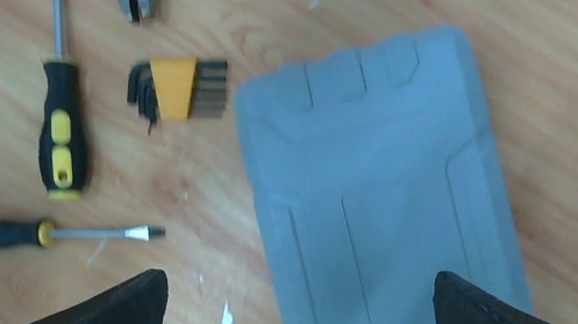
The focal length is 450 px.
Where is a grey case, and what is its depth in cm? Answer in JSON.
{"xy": [371, 157], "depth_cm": 21.1}
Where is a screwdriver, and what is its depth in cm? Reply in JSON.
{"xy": [63, 151], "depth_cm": 26.0}
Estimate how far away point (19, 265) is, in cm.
29.4
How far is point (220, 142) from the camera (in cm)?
27.0
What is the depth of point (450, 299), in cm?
13.3
